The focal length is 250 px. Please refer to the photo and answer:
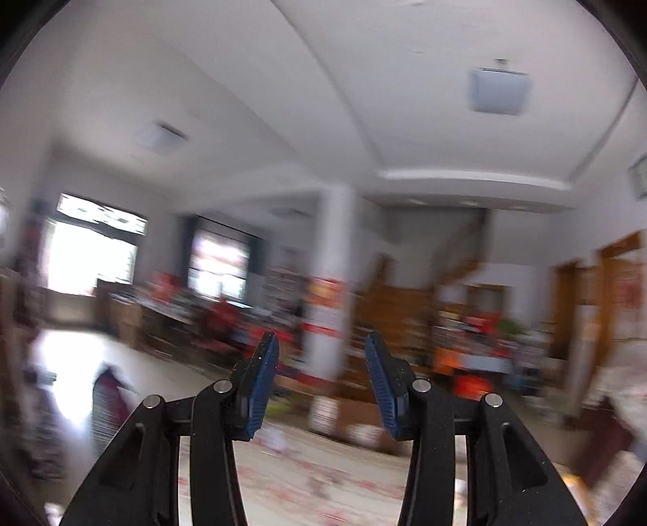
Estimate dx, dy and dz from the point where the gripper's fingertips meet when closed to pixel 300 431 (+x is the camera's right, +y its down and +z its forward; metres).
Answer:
(-0.108, 0.726, 0.890)

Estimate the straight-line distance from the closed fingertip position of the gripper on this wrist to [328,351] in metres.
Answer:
2.891

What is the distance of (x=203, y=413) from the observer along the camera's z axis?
0.060 meters

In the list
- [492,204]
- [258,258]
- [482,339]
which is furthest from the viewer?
[258,258]

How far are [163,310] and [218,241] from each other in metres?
2.402

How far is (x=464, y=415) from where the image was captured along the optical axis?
0.206 ft

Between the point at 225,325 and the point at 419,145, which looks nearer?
the point at 419,145

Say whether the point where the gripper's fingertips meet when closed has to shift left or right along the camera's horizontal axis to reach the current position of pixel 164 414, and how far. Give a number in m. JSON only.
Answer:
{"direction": "left", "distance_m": 0.052}

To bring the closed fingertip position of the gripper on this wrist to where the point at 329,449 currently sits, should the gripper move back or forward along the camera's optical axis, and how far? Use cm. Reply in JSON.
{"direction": "forward", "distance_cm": 74.5}

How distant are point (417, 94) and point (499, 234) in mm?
3668

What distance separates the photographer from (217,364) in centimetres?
321.9

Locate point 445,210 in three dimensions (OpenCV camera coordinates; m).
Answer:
(2.614, -1.331, 4.752)

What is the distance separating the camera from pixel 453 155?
2097 mm

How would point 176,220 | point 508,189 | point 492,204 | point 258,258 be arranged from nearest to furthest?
point 508,189 → point 492,204 → point 176,220 → point 258,258

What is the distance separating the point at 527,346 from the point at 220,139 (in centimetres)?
552.4

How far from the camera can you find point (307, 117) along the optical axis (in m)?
1.844

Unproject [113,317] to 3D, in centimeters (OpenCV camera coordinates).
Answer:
(-384.5, 80.9, 331.4)

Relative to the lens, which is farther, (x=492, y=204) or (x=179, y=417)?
(x=492, y=204)

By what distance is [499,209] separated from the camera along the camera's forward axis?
3557 mm

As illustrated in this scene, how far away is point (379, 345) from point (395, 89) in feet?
6.641

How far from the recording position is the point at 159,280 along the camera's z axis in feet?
13.738

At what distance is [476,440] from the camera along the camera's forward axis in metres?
0.054

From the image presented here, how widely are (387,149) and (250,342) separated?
3.358m

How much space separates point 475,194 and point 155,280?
5.718m

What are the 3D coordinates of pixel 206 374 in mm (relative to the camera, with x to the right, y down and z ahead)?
(-1670, 1468, 3095)

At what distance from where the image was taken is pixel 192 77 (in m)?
1.570

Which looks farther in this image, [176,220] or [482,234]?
[176,220]
